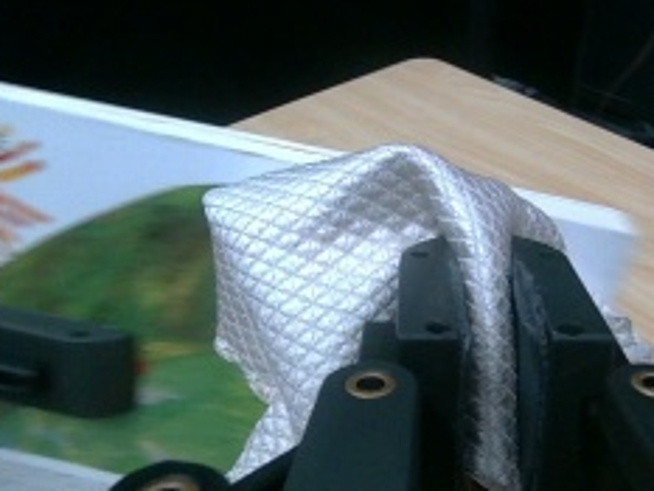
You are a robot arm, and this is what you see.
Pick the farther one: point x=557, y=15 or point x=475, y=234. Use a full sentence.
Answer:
Checking point x=557, y=15 against point x=475, y=234, the farther from the camera turns out to be point x=557, y=15.
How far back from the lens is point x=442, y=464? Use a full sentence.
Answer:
The camera sees point x=442, y=464 at a depth of 0.076m.
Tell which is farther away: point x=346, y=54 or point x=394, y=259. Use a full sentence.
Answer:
Ranking point x=346, y=54 and point x=394, y=259 by depth, the farther comes out as point x=346, y=54.
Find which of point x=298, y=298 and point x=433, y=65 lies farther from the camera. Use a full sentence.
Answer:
As for point x=298, y=298 and point x=433, y=65, the farther away is point x=433, y=65.
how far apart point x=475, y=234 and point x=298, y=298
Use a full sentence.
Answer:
The estimated distance from point x=298, y=298 to point x=475, y=234 is 0.031m.
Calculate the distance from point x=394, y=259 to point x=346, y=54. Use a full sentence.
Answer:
The 3D distance between point x=394, y=259 and point x=346, y=54 comes to 1.188m.
